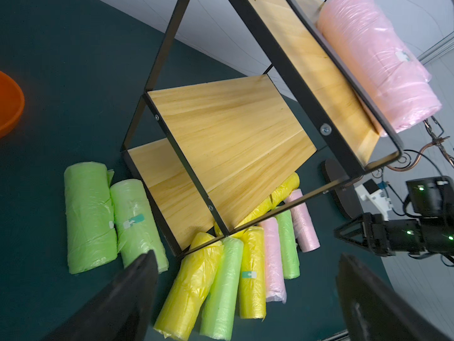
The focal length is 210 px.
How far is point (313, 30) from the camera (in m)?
0.135
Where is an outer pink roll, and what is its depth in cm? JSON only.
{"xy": [305, 231], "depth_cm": 52.5}
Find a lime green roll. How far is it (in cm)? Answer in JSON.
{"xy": [89, 206], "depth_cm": 28.6}
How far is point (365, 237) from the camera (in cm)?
43.1
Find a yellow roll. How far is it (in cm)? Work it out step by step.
Pixel: (193, 281)
Endpoints: (174, 281), (206, 295)
Apparent size = √((206 − 174)² + (295 − 281)²) = 35 px
Physical size ≈ 5.3 cm
Depth = focal length × physical size ÷ apparent size = 210 × 5.3 ÷ 35 = 31.8 cm
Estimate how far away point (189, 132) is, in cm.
28.2
